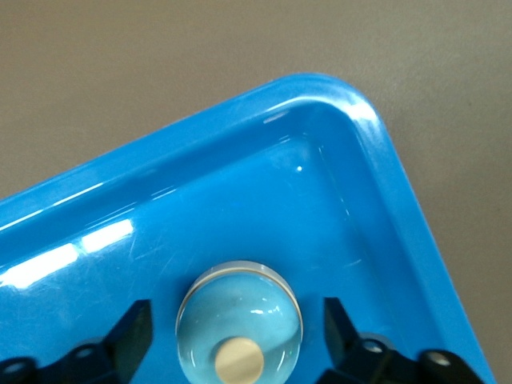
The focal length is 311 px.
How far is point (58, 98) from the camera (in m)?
0.168
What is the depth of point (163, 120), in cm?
17.0
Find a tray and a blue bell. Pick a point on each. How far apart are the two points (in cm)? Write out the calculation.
Tray: pixel (240, 199), depth ≈ 16.8 cm
Blue bell: pixel (238, 323), depth ≈ 13.4 cm
Gap across the image ≈ 5.3 cm
Depth gap = 16.8 − 13.4 = 3.4 cm
Straight-line distance = √(gap across the image² + depth gap²) = √(5.3² + 3.4²) = 6.3 cm
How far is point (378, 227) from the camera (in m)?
0.153
